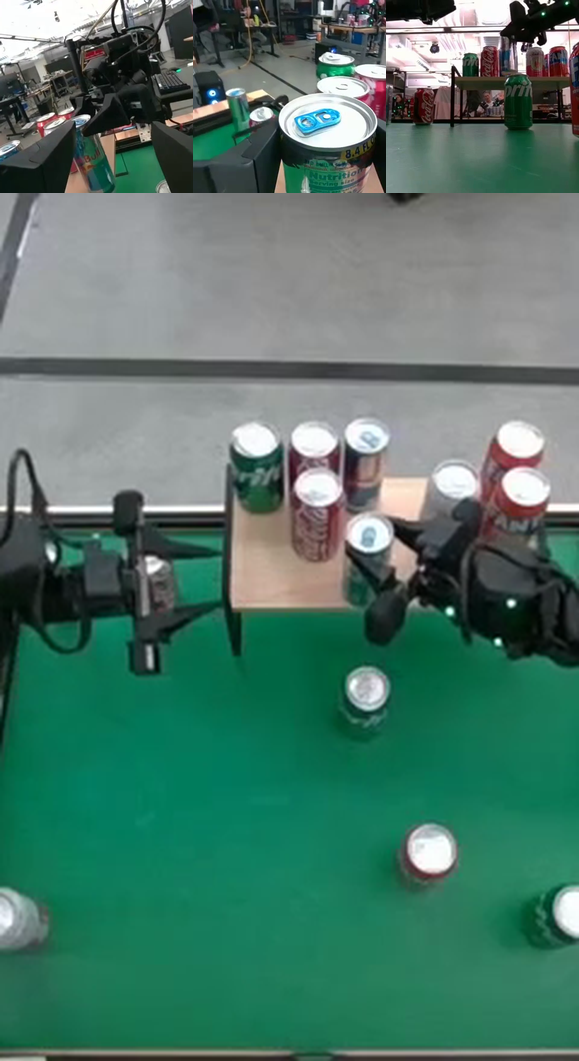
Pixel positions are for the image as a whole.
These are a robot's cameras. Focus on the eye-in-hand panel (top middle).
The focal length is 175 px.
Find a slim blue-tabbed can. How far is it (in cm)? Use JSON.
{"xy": [328, 140], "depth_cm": 7.8}
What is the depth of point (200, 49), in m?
4.072
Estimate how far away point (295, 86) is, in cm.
271.2
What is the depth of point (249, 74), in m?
3.227
